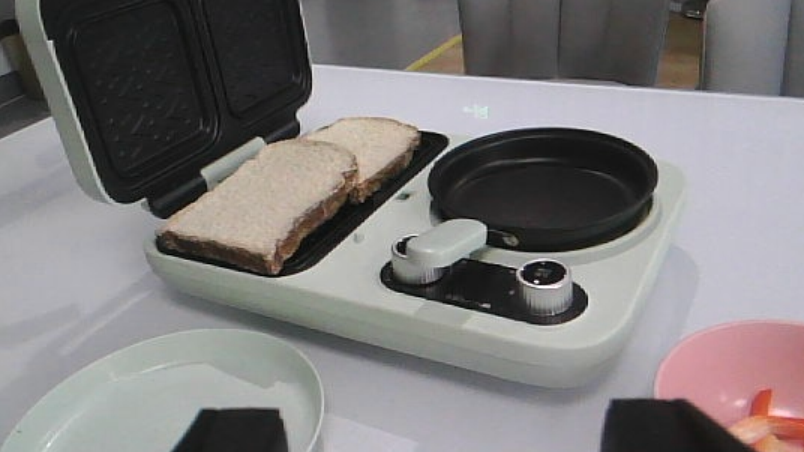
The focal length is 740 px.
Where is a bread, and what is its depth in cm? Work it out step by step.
Position in the image: (252, 221)
Opposite edges: (206, 258), (348, 152)
Size in pixels = √((348 − 206)² + (258 − 152)²) = 177 px
Real size ≈ 13.2 cm
Distance = focal length × real size ÷ size in pixels = 740 × 13.2 ÷ 177 = 55.2 cm
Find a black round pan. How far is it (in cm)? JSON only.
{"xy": [548, 188], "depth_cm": 56.1}
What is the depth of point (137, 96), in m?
0.549
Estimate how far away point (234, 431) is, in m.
0.099
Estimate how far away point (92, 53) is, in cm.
51.3
